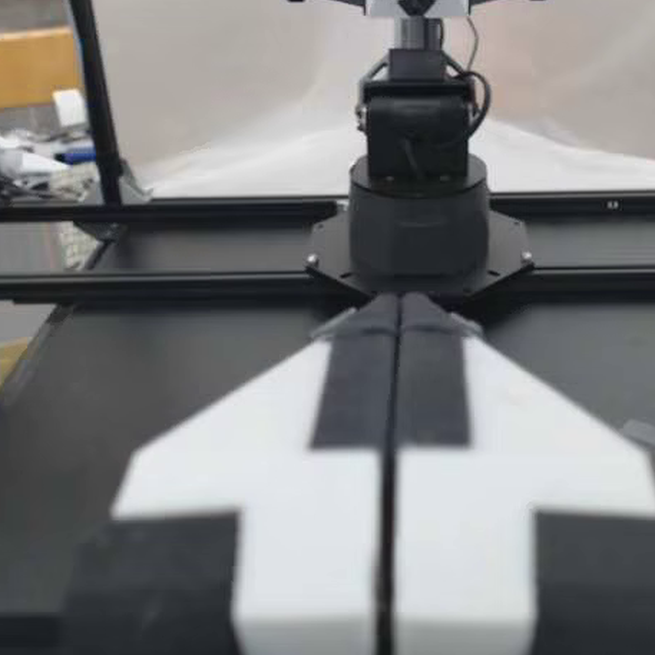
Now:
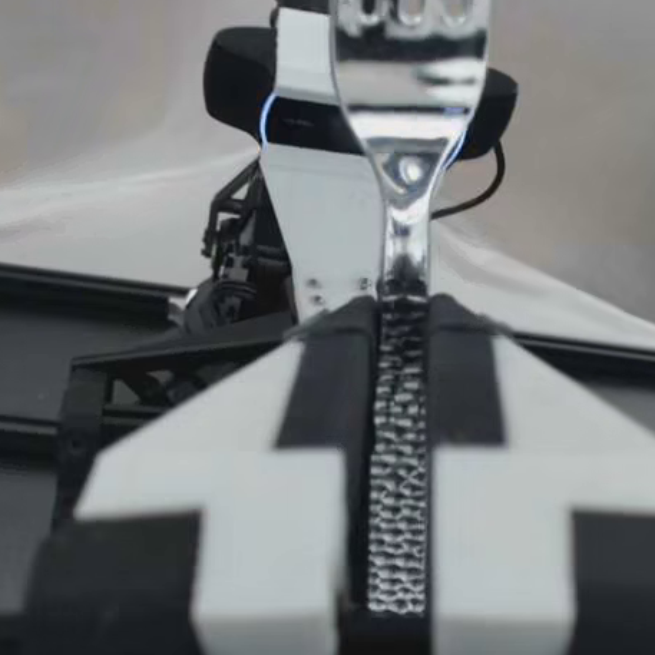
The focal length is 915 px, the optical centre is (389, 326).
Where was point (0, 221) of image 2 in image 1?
[205, 176]
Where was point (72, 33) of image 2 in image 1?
[242, 21]
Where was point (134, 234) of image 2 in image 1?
[303, 172]
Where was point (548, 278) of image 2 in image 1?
[643, 160]
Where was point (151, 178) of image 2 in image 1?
[310, 134]
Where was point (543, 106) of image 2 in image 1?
[610, 13]
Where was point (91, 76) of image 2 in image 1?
[258, 53]
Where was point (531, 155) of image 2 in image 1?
[608, 57]
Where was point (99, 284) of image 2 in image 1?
[284, 199]
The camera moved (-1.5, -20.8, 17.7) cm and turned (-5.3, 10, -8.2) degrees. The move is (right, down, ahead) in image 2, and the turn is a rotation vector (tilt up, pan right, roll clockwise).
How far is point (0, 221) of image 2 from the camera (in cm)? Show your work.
Match in image 1: (205, 176)
Lens distortion: small
Without the rotation = (205, 176) rotated by (5.3, -10, 8.2) degrees = (57, 39)
Shift in y = 39 - 221 = -182 px
Pixels from centre = 39 - 326 = -287 px
Depth = (focal length * move down - pixels from centre * move ahead) / shift = (915 * (-20.8) - (-287) * 17.7) / (-182) = (-19032 - (-5079.9)) / (-182) = -13952.1 / (-182) = 76.7 cm
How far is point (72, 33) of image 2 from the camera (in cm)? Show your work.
Match in image 1: (242, 21)
Lens distortion: small
Without the rotation = (242, 21) rotated by (5.3, -10, 8.2) degrees = (119, -123)
Shift in y = -123 - 33 = -156 px
Pixels from centre = -123 - 326 = -449 px
Depth = (focal length * move down - pixels from centre * move ahead) / shift = (915 * (-20.8) - (-449) * 17.7) / (-156) = (-19032 - (-7947.3)) / (-156) = -11084.7 / (-156) = 71.1 cm
